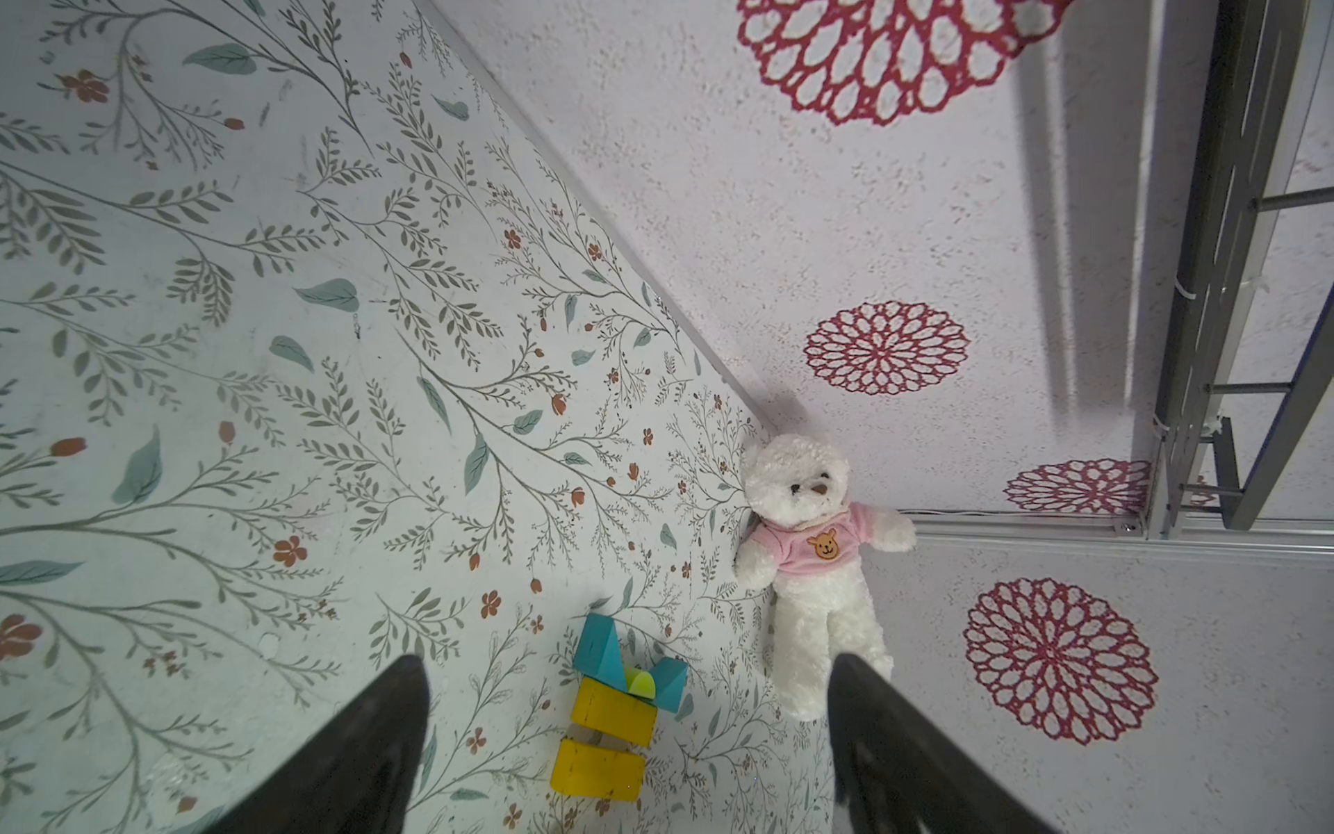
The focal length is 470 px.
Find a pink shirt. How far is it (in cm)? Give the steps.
Position in the image: (808, 551)
Edge pixels: (770, 552), (871, 531)
Apparent size = sqrt((871 - 770)^2 + (552 - 531)^2) = 103 px
Actual size ≈ 13.2 cm
Distance = focal length * actual size / apparent size = 470 * 13.2 / 103 = 60.2 cm
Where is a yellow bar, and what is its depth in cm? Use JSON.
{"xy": [604, 774], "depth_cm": 36.8}
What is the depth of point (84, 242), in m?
0.20
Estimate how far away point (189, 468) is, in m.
0.22
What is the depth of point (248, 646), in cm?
23.1
